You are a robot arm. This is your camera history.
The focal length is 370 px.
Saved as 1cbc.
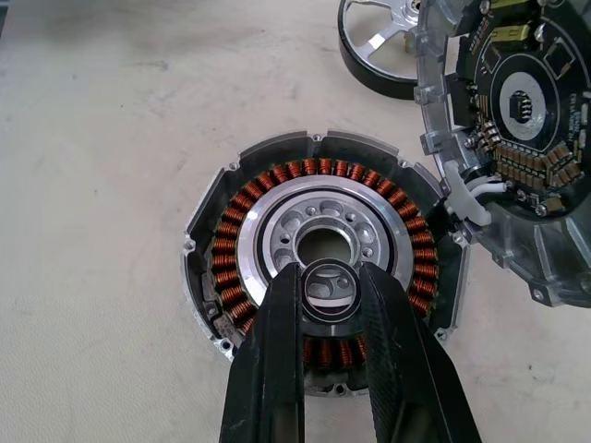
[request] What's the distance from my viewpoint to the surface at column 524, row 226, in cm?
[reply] I'd estimate 9 cm.
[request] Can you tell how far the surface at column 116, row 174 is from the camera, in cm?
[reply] It's 16 cm away.
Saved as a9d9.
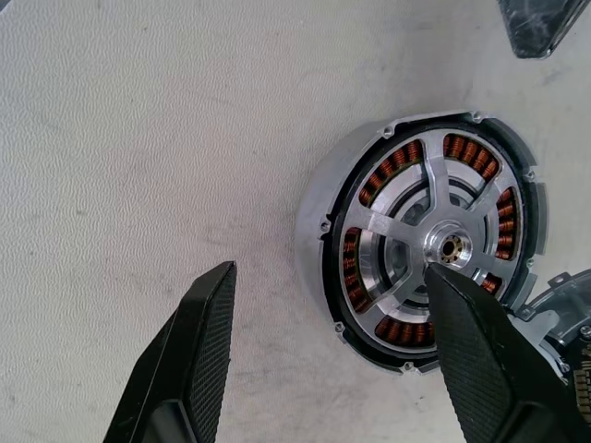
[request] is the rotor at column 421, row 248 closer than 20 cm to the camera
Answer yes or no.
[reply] Yes.
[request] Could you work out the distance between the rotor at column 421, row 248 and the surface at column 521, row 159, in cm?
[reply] 5 cm or so.
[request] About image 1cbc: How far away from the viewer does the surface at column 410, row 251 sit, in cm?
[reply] I'd estimate 12 cm.
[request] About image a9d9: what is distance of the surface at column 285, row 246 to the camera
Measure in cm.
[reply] Roughly 14 cm from the viewpoint.
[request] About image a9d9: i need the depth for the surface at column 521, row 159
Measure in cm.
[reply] It's about 14 cm away.
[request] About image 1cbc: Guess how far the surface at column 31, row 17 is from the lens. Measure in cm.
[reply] It's roughly 20 cm from the lens.
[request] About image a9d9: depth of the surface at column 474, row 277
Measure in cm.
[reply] The depth is 14 cm.
